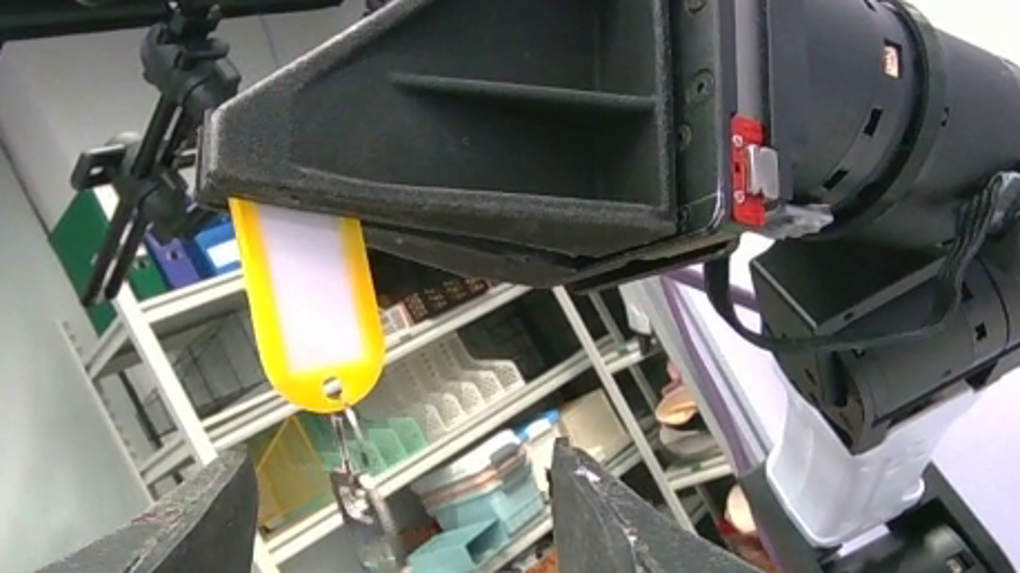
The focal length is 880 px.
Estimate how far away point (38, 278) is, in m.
2.545
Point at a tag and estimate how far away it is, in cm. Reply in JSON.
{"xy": [321, 336], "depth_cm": 14.0}
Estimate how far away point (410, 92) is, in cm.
14.8
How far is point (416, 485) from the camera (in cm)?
247.5
